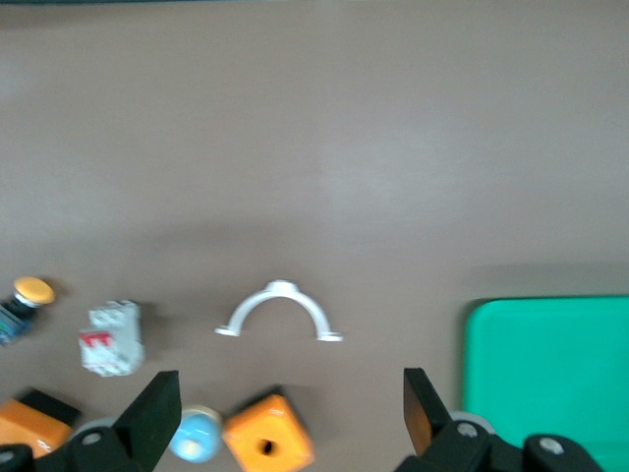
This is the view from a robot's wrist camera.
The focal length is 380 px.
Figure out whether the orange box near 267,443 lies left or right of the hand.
left
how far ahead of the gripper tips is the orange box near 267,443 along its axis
27.3 centimetres.
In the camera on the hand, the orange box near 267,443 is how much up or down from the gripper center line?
Jog 22.5 centimetres down.
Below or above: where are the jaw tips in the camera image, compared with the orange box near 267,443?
The jaw tips appear above the orange box near 267,443 in the camera image.
